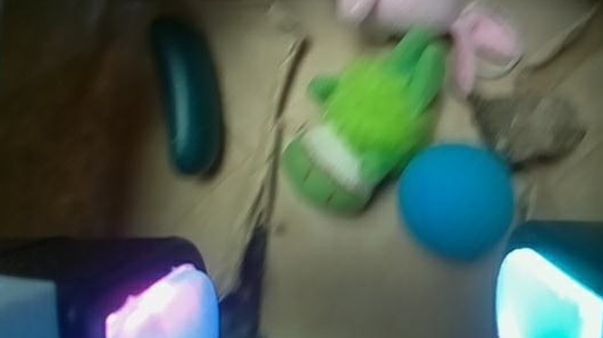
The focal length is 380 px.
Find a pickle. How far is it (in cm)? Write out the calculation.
Location: (186, 96)
Edge pixels: (176, 17), (203, 174)
Size in the image = sqrt((203 - 176)^2 + (174 - 17)^2) = 159 px
Actual size: about 7.3 cm
Depth = focal length * actual size / size in the image = 380 * 7.3 / 159 = 17.4 cm
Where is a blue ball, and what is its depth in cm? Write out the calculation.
Location: (455, 199)
Edge pixels: (456, 144), (456, 261)
Size in the image = 261 - 144 = 117 px
Actual size: about 4.0 cm
Depth = focal length * actual size / size in the image = 380 * 4.0 / 117 = 13.0 cm
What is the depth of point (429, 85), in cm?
14.1
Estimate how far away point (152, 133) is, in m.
0.180
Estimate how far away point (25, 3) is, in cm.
13.4
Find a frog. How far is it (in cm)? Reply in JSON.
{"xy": [366, 120], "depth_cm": 13.5}
